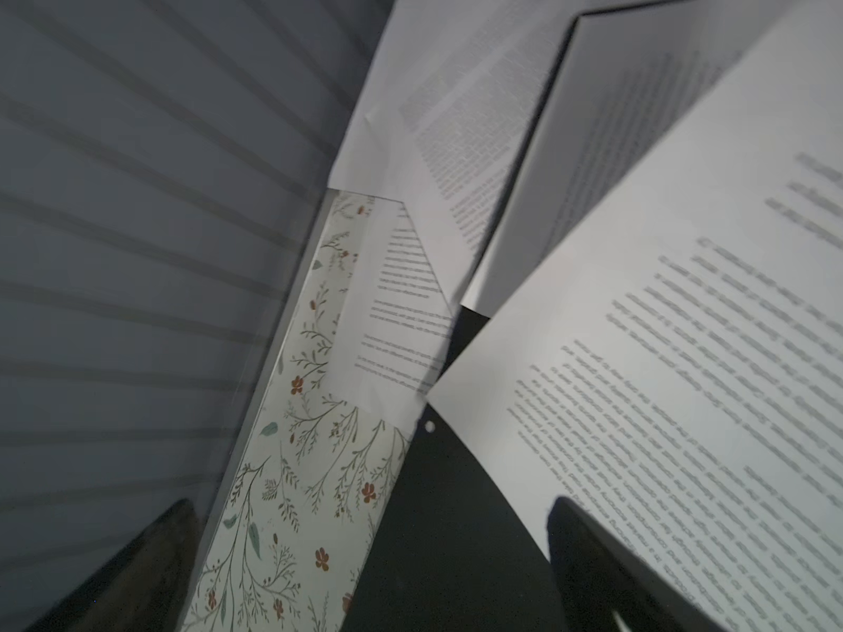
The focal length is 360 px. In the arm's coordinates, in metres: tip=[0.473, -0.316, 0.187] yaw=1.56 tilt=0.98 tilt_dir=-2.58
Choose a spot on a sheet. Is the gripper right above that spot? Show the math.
Sheet: at (386, 358)
Going straight down, the gripper lands at: (538, 472)
Gap right in the picture ≈ -0.110 m
Gap up in the picture ≈ 0.080 m
Picture right, in the arm's axes = (cos(yaw), sin(yaw)) = (cos(1.56), sin(1.56)) = (0.011, 1.000)
Picture up, in the arm's axes = (-sin(yaw), cos(yaw)) = (-1.000, 0.011)
Move = gap right * picture right + gap up * picture up = -0.110 * (0.011, 1.000) + 0.080 * (-1.000, 0.011) = (-0.081, -0.109) m
New position = tip + move = (0.473, -0.316) + (-0.081, -0.109) = (0.392, -0.425) m
Distance to move = sqrt((-0.081)^2 + (-0.109)^2) = 0.136 m
Lined up (within 0.02 m)? 0.136 >= 0.02, so no
